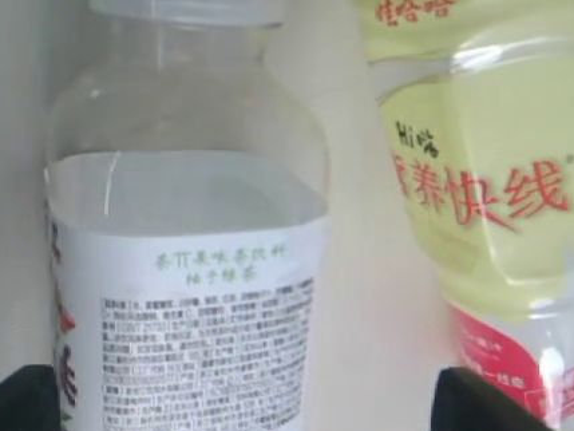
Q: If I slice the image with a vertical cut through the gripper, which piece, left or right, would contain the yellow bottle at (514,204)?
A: right
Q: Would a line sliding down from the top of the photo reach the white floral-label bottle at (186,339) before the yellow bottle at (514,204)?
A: no
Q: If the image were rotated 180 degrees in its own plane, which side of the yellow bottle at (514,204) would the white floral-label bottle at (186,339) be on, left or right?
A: right
